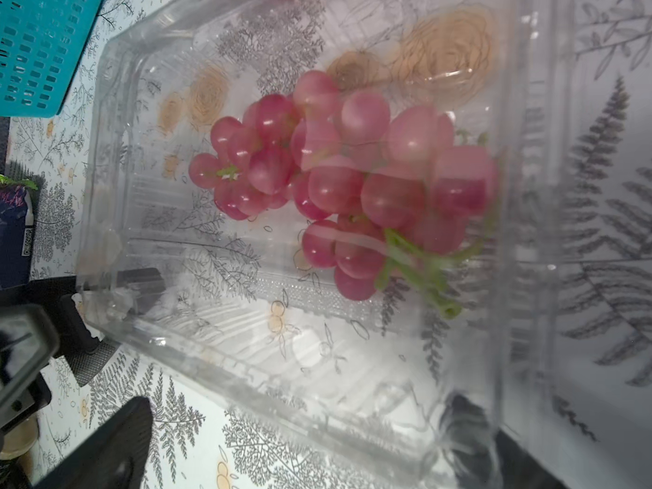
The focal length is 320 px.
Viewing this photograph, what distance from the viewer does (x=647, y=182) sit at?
0.338 ft

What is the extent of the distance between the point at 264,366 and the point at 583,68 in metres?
0.17

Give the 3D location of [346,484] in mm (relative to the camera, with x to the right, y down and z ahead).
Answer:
(8, 99, 145)

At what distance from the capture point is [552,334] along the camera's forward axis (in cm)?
11.3

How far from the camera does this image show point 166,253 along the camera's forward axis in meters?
0.22

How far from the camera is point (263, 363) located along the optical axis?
17.0cm

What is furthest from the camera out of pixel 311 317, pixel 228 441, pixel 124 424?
pixel 228 441

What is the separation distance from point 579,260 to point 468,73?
0.07 meters

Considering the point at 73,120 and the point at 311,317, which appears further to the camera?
the point at 73,120

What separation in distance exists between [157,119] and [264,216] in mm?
134

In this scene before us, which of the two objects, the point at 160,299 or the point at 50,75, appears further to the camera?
the point at 50,75

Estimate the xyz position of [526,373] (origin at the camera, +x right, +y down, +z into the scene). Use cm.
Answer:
(6.6, 4.0, 11.6)

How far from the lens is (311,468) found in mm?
154

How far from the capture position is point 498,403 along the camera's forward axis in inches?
4.69

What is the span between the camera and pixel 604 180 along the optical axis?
0.352ft

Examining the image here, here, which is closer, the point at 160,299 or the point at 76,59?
the point at 160,299

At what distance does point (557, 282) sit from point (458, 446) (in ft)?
0.21

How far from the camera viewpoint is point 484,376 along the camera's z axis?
0.12m

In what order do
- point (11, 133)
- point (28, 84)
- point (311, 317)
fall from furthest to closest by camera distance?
point (11, 133), point (28, 84), point (311, 317)

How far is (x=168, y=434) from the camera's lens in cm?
20.8

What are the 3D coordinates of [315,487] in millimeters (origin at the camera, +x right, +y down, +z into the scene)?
(-6, 106, 153)

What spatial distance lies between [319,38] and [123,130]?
0.20m

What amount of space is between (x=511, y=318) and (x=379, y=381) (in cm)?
5.6
